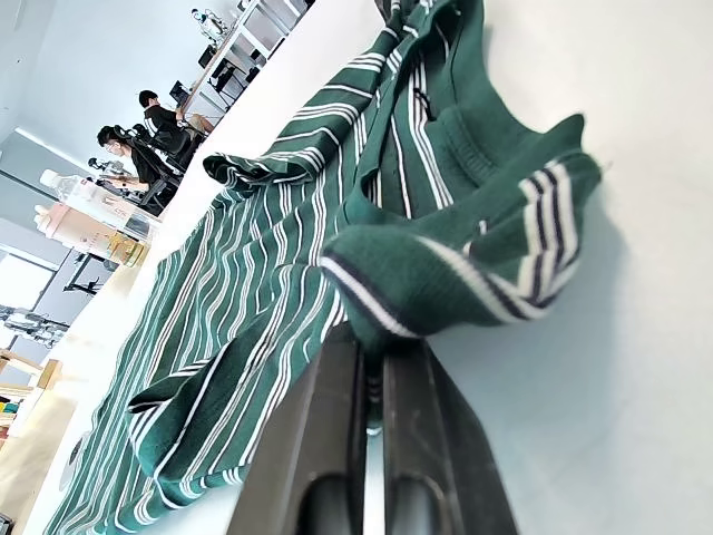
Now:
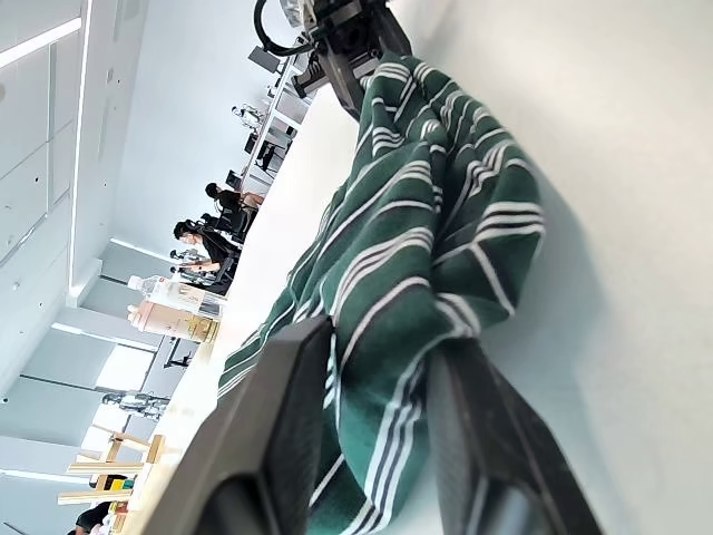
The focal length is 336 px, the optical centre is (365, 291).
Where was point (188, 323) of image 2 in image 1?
[109, 240]
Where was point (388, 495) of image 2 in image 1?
hidden
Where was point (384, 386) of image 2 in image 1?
moved
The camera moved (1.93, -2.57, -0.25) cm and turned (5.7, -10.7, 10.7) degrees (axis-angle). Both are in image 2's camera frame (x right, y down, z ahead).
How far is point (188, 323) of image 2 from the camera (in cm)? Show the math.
Same point in image 1: (109, 240)
Lens distortion: small
Without the rotation = (109, 240) rotated by (-5.7, 10.7, -10.7) degrees = (196, 315)
Shift in x = 196 - 188 = 8 px, too small to triangulate
Depth: about 77.1 cm
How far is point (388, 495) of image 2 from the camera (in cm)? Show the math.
Same point in image 1: hidden, so can't triangulate
Depth: about 10.5 cm
